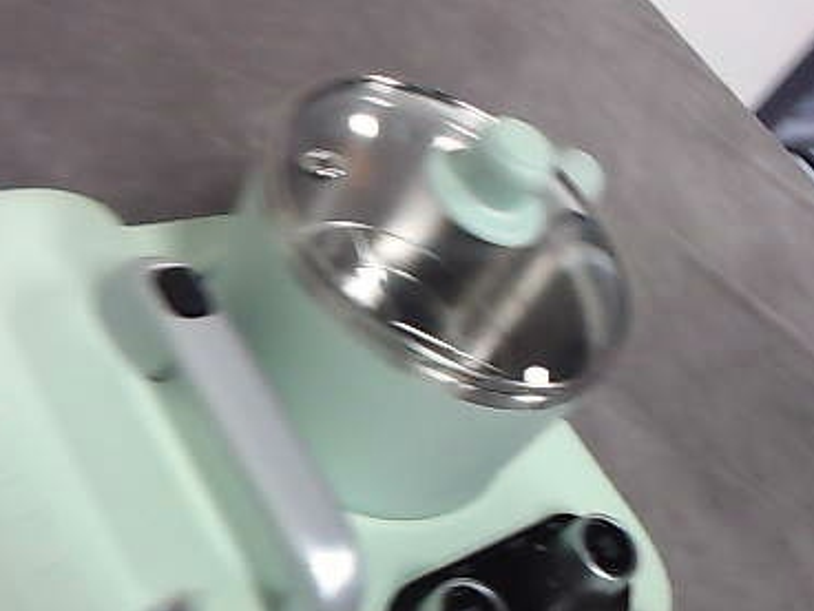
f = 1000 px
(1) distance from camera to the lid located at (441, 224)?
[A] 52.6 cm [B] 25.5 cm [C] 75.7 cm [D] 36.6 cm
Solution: D
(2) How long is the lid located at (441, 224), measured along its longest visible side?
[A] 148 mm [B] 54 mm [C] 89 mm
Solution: A
